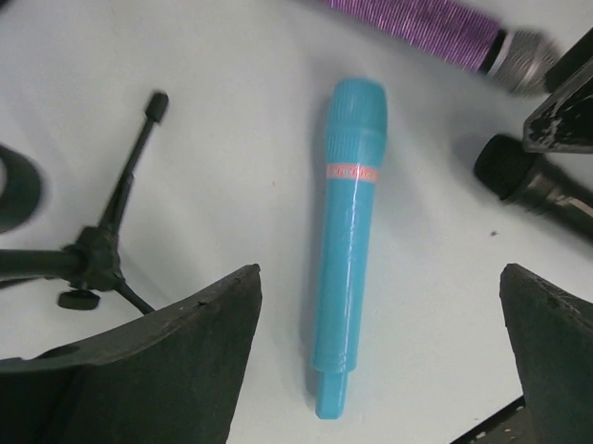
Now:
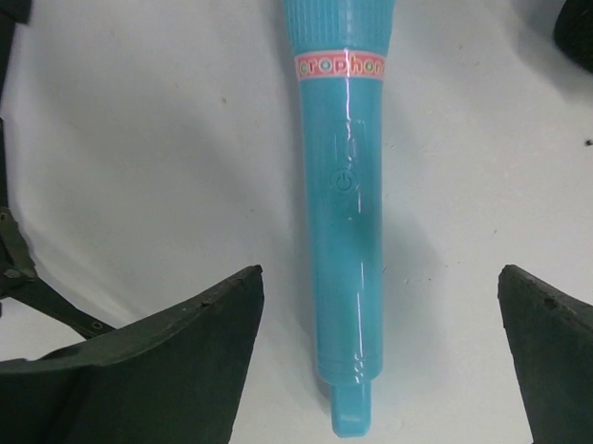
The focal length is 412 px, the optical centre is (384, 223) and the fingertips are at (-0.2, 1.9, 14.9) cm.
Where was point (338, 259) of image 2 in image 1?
[339, 282]
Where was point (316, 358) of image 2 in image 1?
[313, 354]
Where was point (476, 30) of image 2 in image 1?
[431, 159]
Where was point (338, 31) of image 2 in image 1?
[355, 153]
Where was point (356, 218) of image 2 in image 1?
[353, 260]
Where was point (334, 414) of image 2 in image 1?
[319, 398]
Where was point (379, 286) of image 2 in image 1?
[361, 307]
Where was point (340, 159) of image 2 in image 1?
[347, 225]
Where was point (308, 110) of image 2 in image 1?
[332, 196]
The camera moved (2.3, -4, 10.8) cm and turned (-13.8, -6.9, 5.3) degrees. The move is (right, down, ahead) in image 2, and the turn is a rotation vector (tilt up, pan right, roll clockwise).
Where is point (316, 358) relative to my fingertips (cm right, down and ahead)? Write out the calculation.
Same point in image 1: (313, 354)
Lens distortion: small
Without the rotation = (313, 354) rotated by (13.8, 6.9, -5.3) degrees = (373, 253)
Shift in y = 253 - 358 = -105 px
Pixels from centre = 253 - 223 = 30 px
Depth = (focal length * move down - pixels from centre * move ahead) / shift = (412 * (-4) - 30 * 10.8) / (-105) = (-1648 - 324) / (-105) = -1972 / (-105) = 18.8 cm
Right of the camera = (x - centre x) * depth / focal length = (316 - 384) * 18.8 / 412 = -3.1 cm
Down from the camera = (y - centre y) * depth / focal length = (358 - 223) * 18.8 / 412 = 6.2 cm
Offset = (right, down, depth) - fingertips = (-3.1, 6.2, 18.8) - (-0.2, 1.9, 14.9) = (-2.9, 4.3, 3.9) cm
Is that point where the fingertips would close? no
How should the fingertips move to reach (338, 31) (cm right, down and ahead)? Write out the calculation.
Same point in image 1: (355, 153)
Lens distortion: small
Without the rotation = (355, 153) rotated by (13.8, 6.9, -5.3) degrees = (393, 46)
Shift in x = 393 - 338 = 55 px
Pixels from centre = 393 - 384 = 9 px
Depth = (focal length * move right - pixels from centre * move ahead) / shift = (412 * 2.3 - 9 * 10.8) / 55 = (947.6 - 97.2) / 55 = 850.4 / 55 = 15.5 cm
Right of the camera = (x - centre x) * depth / focal length = (338 - 384) * 15.5 / 412 = -1.7 cm
Down from the camera = (y - centre y) * depth / focal length = (31 - 223) * 15.5 / 412 = -7.2 cm
Offset = (right, down, depth) - fingertips = (-1.7, -7.2, 15.5) - (-0.2, 1.9, 14.9) = (-1.5, -9.1, 0.6) cm
Is that point where the fingertips would close? no
